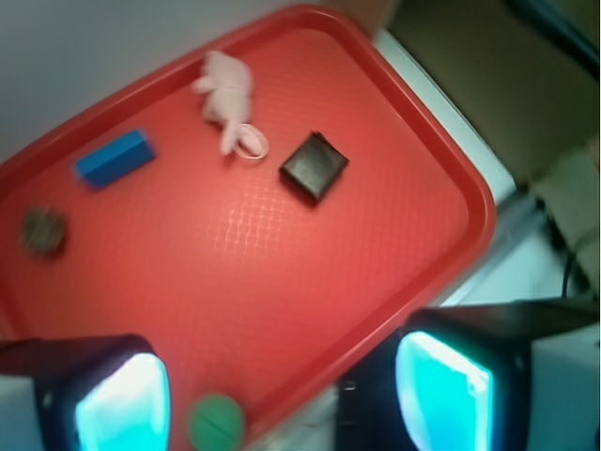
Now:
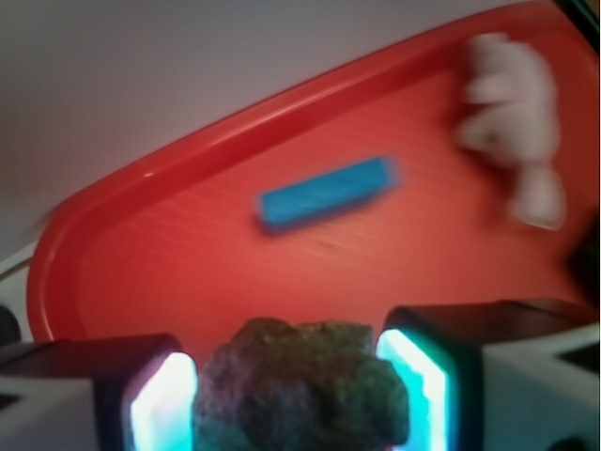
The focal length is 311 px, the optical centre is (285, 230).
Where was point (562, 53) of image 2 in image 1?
[339, 32]
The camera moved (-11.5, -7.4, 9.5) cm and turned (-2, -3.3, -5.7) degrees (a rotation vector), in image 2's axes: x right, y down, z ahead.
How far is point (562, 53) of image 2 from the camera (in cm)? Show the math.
Match in image 1: (339, 32)
Lens distortion: too large to triangulate
Depth ≈ 20.4 cm
